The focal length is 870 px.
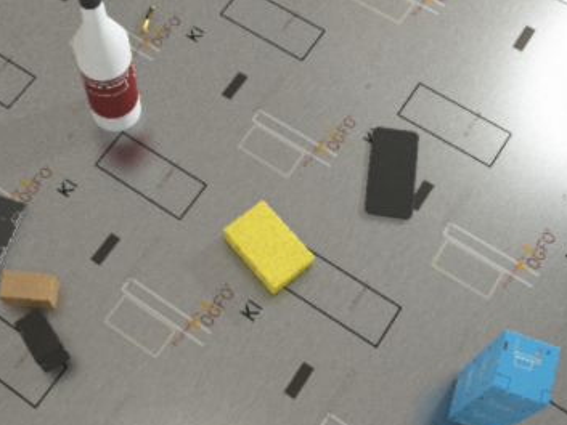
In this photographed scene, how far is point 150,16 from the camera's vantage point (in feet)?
4.61

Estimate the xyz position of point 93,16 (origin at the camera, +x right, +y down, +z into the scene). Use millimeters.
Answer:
(-242, -251, 1092)

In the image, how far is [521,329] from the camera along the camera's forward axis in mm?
1248

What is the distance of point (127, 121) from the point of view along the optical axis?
51.75 inches

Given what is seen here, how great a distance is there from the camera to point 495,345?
104.9 centimetres

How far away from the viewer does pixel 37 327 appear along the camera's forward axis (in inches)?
44.52

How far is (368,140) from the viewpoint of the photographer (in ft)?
4.42

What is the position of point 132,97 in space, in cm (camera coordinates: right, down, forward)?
(-22.3, -17.1, 127.3)

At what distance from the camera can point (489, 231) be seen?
51.26 inches

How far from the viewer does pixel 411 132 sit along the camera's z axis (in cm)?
134.9

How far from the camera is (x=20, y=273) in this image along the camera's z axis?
3.906 feet
